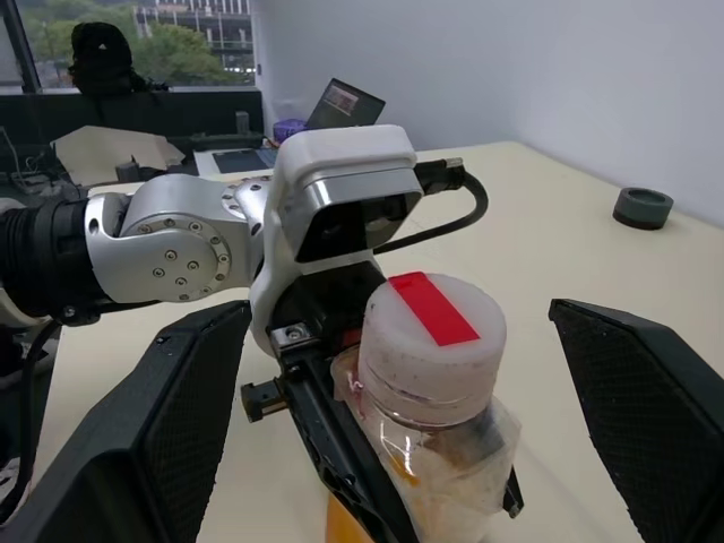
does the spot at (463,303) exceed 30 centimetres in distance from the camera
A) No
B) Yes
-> A)
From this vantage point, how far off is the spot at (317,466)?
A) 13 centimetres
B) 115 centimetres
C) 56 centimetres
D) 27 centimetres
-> A)
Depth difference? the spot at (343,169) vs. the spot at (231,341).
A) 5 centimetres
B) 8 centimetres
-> A)
